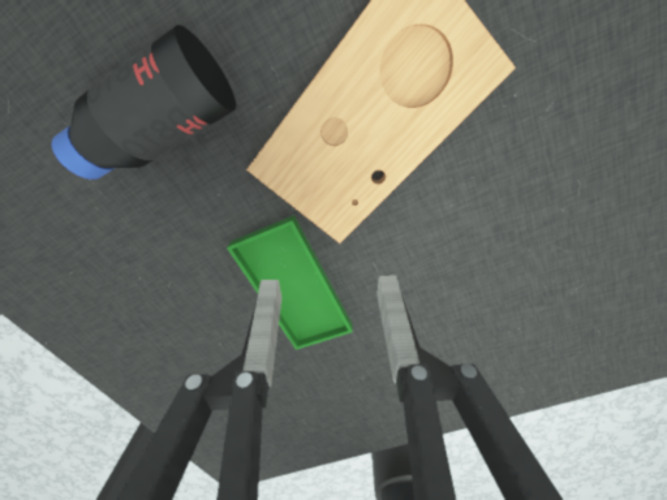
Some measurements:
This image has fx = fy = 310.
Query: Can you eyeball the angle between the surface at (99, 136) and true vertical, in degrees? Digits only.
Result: 86
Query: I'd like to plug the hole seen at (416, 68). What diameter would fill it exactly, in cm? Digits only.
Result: 4.1
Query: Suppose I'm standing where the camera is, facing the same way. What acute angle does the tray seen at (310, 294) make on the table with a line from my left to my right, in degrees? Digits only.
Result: 66
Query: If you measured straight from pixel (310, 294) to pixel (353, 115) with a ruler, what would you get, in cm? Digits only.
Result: 14.5
